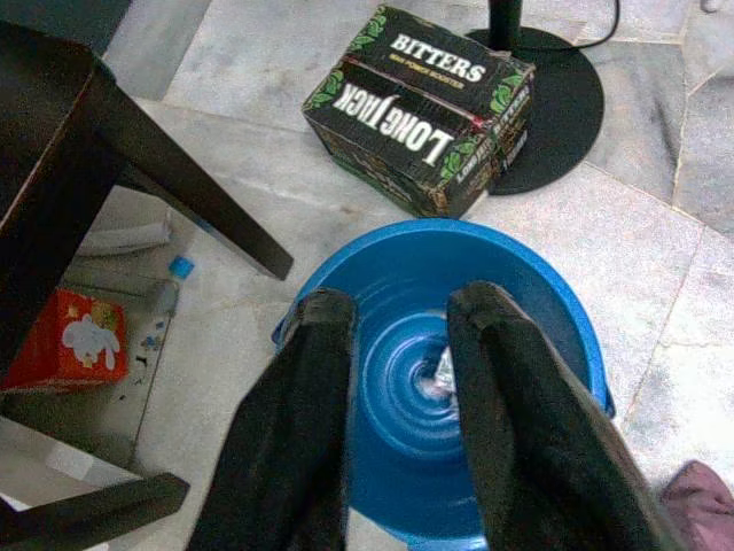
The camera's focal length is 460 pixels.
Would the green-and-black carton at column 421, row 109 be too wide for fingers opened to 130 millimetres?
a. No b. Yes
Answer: b
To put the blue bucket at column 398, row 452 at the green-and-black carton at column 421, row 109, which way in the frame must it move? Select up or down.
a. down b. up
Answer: b
